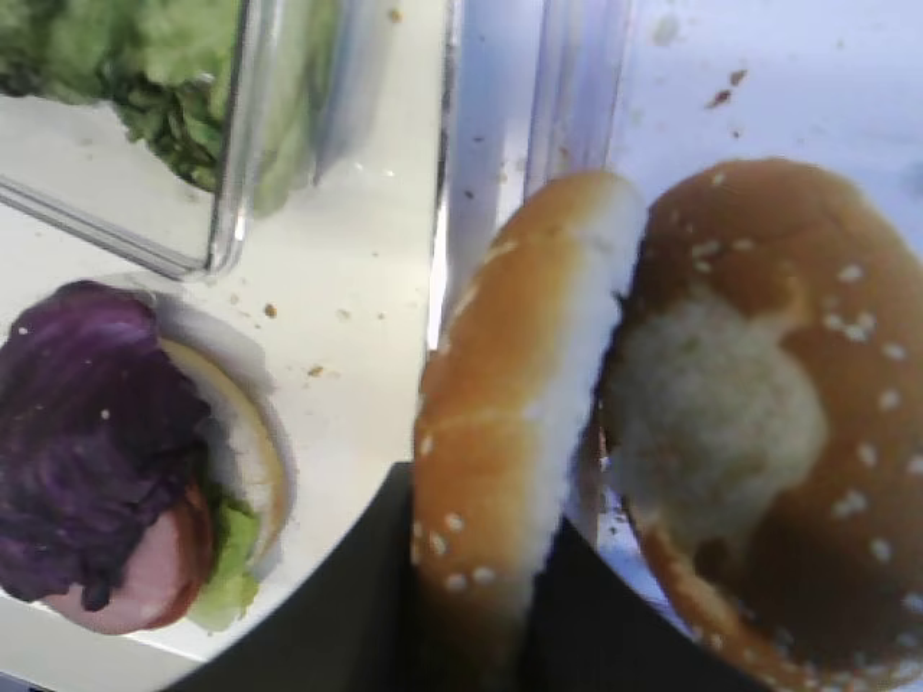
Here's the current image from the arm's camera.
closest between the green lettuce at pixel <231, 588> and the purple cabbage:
purple cabbage
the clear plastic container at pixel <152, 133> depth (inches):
7
